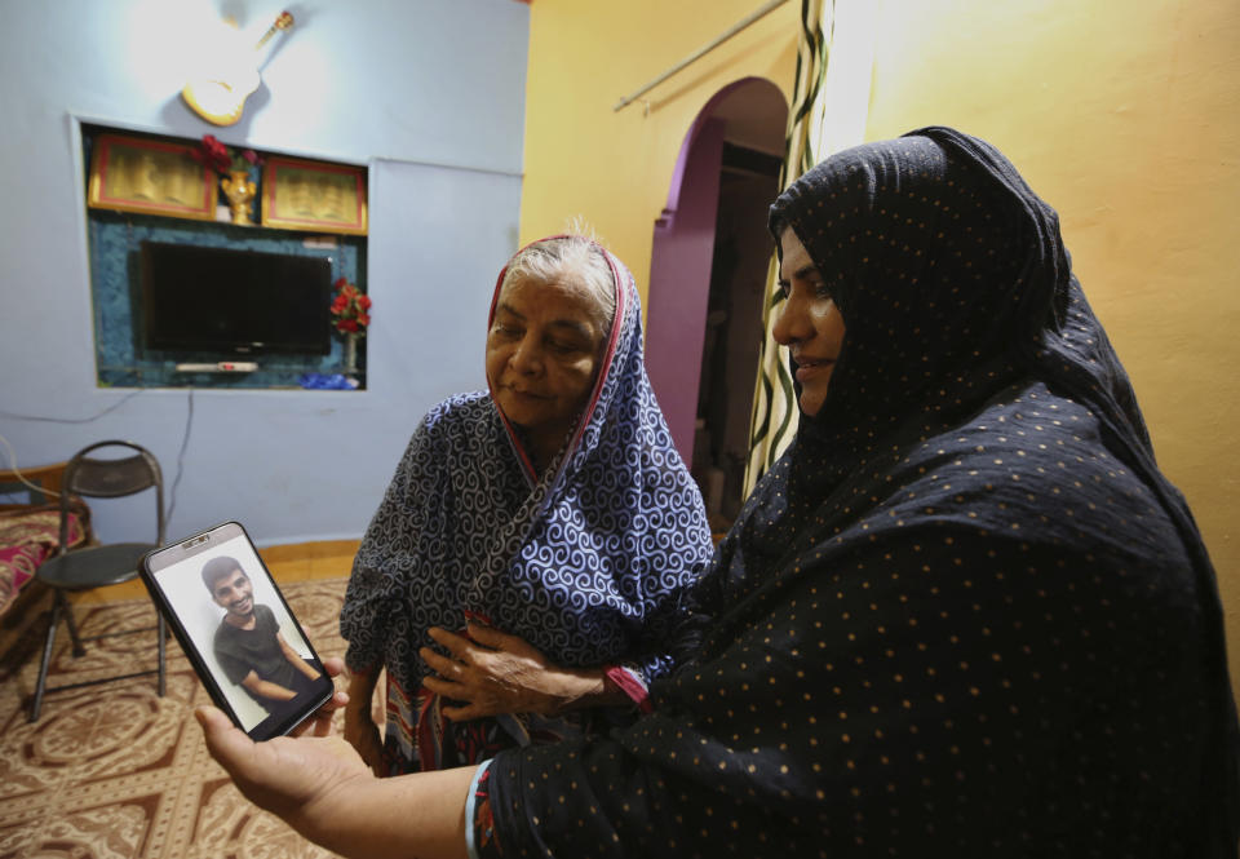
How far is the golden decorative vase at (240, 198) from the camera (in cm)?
320.7
